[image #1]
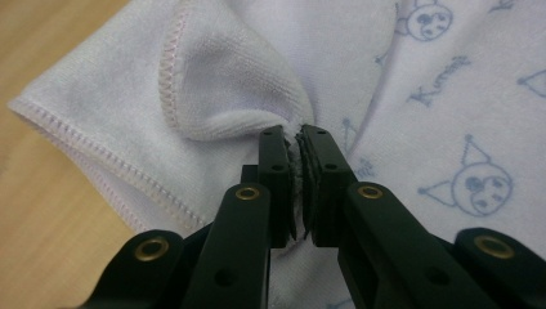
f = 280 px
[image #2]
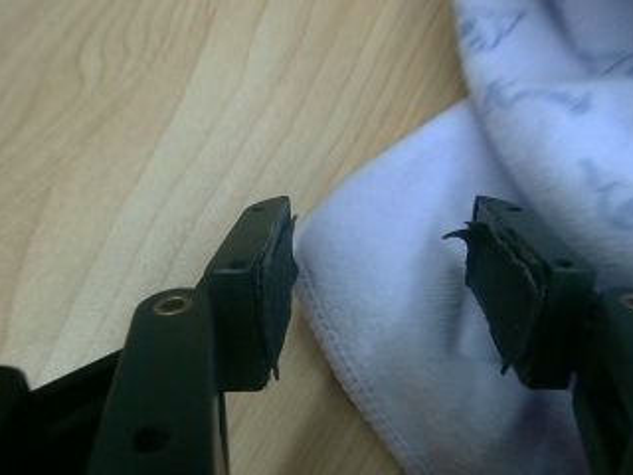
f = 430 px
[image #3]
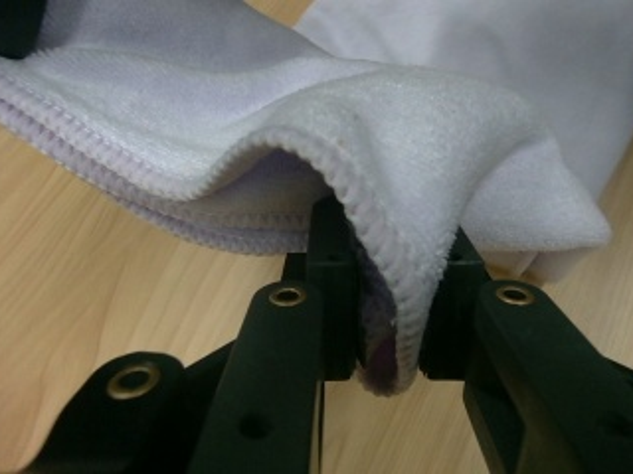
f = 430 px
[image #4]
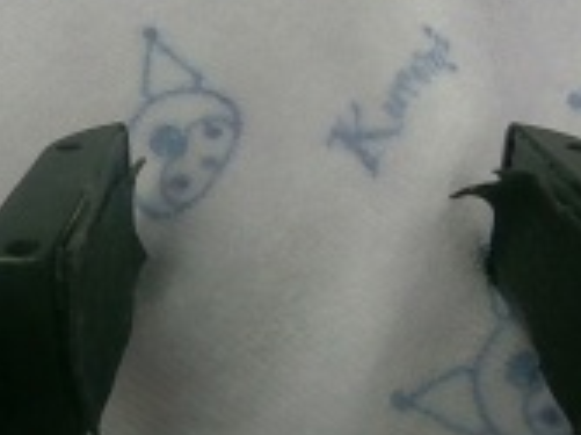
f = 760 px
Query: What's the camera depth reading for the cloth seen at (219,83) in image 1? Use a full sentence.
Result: The cloth seen at (219,83) in image 1 is at a depth of 0.125 metres.
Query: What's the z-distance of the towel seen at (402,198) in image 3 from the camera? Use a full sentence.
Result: The scene depth at the towel seen at (402,198) in image 3 is 0.081 metres.
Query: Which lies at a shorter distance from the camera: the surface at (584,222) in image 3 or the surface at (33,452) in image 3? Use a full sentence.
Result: Of the two, the surface at (584,222) in image 3 and the surface at (33,452) in image 3, the one nearest the camera is the surface at (584,222) in image 3.
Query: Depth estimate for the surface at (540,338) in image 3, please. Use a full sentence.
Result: In camera coordinates, the surface at (540,338) in image 3 has a depth of 0.061 metres.
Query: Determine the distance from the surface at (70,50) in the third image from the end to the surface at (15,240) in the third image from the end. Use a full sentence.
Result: The distance of the surface at (70,50) in the third image from the end from the surface at (15,240) in the third image from the end is about 0.068 metres.
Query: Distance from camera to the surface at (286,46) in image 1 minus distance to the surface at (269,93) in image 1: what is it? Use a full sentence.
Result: Taking the surface at (269,93) in image 1 as the reference, the surface at (286,46) in image 1 is farther away by 0.021 metres.
